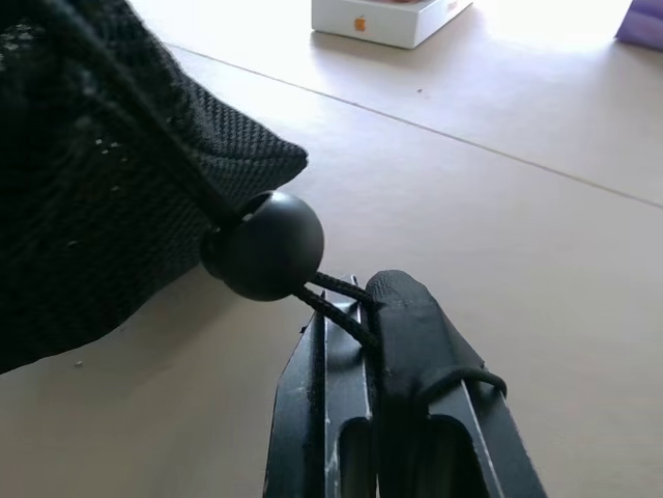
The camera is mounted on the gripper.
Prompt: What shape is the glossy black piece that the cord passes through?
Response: It is round, like a ball.

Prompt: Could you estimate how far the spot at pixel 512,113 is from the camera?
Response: 11 inches.

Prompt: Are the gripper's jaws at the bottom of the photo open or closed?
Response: Closed, or nearly so

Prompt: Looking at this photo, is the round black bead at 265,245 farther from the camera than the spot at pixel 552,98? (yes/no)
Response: no

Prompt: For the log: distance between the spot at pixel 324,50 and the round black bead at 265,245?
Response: 13 inches or so.

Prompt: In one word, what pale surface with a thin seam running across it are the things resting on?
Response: Floor

